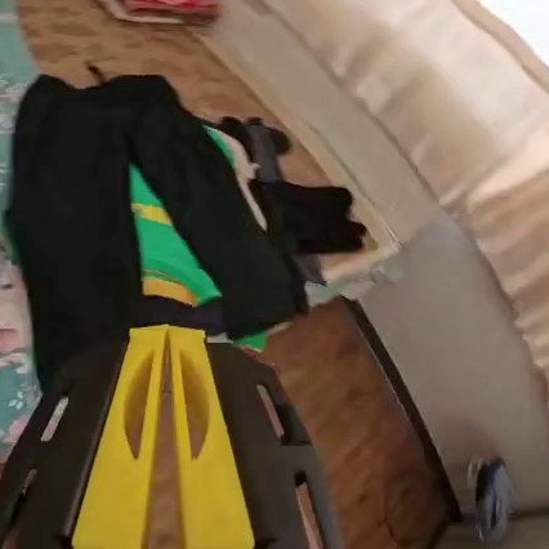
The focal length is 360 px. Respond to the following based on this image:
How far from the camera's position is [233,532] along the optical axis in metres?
0.06

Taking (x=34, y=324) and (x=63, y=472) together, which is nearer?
(x=63, y=472)

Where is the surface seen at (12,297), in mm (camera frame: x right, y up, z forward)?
(-494, -29, 566)

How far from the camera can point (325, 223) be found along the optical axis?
3.949 ft

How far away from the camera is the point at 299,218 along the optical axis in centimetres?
113.1

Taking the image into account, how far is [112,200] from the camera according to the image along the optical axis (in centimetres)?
74.4

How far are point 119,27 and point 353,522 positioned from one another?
240.1 centimetres

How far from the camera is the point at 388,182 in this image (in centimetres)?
143.6

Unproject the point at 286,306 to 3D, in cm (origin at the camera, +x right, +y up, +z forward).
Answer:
(3.2, -7.8, 93.9)

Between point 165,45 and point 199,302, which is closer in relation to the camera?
point 199,302

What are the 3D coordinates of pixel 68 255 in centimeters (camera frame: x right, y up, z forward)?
(-38.6, 4.7, 61.7)

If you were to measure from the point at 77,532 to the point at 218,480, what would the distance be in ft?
0.10

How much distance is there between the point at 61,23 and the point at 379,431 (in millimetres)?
2348

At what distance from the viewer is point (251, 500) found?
63 millimetres

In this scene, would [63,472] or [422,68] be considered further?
[422,68]

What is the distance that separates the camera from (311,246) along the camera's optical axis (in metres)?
1.11

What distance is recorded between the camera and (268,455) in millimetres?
73

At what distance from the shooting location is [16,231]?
1.892 feet

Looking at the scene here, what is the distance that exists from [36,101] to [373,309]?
165.9 cm

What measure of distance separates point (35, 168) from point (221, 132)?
60.1 cm

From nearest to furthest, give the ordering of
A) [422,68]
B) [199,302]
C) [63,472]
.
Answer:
1. [63,472]
2. [199,302]
3. [422,68]

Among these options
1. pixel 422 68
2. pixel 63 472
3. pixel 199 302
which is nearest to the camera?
pixel 63 472

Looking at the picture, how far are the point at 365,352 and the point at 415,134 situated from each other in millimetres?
1092
